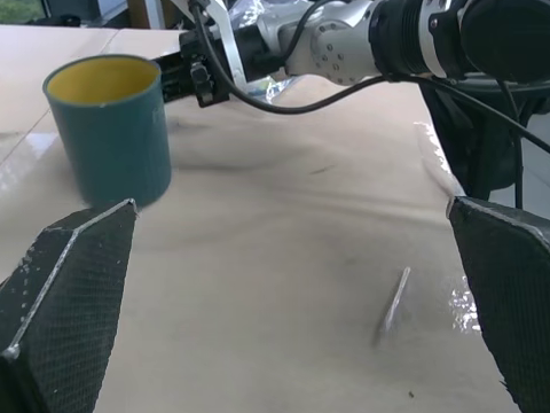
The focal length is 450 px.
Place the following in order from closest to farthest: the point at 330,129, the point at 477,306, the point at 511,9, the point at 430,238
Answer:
the point at 477,306, the point at 511,9, the point at 430,238, the point at 330,129

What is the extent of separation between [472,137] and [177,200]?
0.72m

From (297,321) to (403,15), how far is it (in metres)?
0.21

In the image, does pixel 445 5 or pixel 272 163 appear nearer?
pixel 445 5

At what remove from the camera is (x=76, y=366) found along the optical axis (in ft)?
0.23

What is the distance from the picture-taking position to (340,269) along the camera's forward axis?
300mm

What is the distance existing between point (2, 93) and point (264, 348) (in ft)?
1.37

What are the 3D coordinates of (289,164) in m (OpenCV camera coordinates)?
(0.012, -0.036, 0.387)

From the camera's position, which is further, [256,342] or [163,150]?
[163,150]

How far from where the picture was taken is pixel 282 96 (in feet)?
1.55

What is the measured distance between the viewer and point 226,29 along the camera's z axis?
0.35 m

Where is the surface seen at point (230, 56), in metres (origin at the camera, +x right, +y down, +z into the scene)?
(-0.035, -0.118, 0.352)

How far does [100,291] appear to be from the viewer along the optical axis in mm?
80

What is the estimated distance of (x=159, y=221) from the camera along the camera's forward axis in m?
0.33

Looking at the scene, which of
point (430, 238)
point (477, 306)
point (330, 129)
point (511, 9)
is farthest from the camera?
point (330, 129)

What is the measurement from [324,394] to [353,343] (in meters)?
0.03

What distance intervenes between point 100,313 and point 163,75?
311 mm

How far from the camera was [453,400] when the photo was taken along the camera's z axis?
23.4 centimetres

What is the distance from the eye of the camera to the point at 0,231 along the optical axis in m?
0.32

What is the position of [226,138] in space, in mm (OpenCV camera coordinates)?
(-45, -63, 414)

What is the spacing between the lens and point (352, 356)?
0.25m
